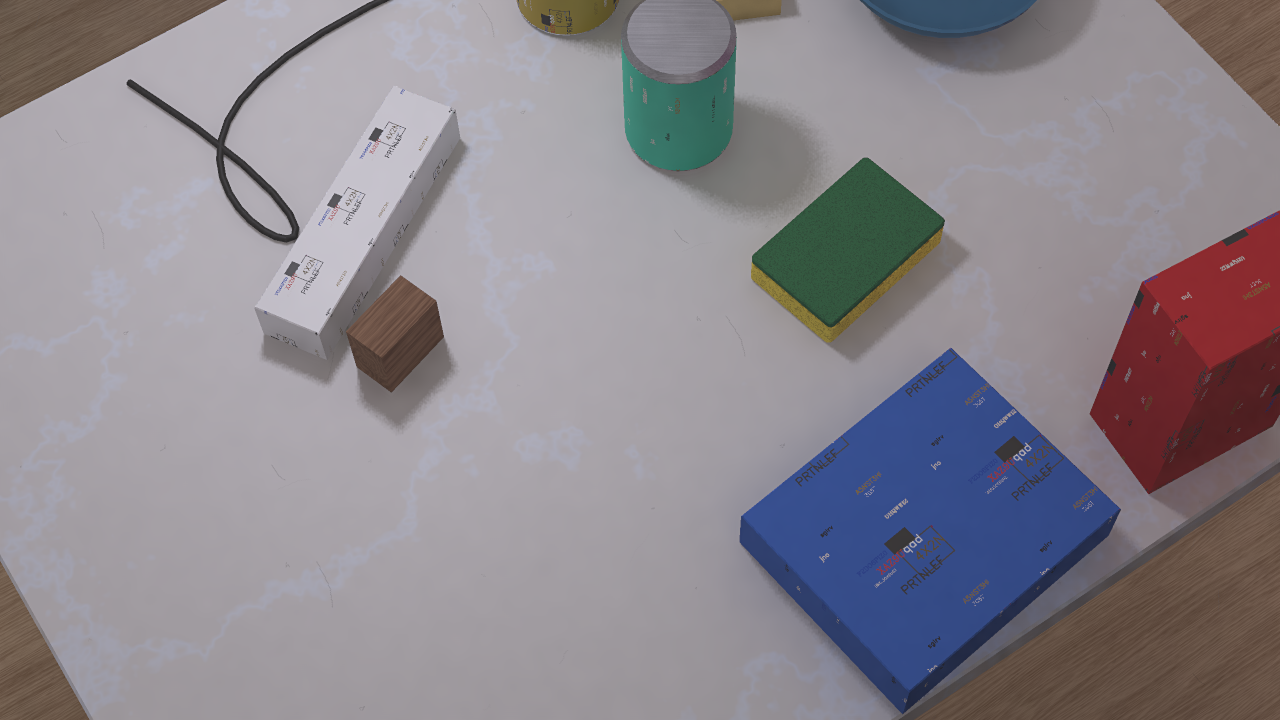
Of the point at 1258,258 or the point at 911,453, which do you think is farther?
the point at 911,453

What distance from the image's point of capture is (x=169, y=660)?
4.098ft

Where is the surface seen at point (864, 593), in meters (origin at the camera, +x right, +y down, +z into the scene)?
(0.132, 0.137, 1.217)

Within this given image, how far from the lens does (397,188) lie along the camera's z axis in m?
1.359

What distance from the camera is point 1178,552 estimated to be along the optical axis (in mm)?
2182

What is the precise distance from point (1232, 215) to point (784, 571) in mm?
406

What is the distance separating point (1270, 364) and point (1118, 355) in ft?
0.293

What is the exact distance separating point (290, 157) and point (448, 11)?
15.9 cm

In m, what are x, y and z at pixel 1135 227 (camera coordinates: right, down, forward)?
(0.329, -0.088, 1.378)

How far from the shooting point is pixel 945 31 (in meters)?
1.406

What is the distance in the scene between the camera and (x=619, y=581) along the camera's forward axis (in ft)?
4.160

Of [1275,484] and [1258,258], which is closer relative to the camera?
[1258,258]

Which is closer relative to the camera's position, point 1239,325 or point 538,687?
point 1239,325

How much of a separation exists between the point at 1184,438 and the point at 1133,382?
0.145 ft

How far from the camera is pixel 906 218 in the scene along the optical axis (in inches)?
53.23

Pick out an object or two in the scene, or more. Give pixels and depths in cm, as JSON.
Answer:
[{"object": "sponge", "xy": [847, 249], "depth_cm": 134.2}]

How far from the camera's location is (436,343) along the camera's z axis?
1344mm

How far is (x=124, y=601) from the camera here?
1267 millimetres
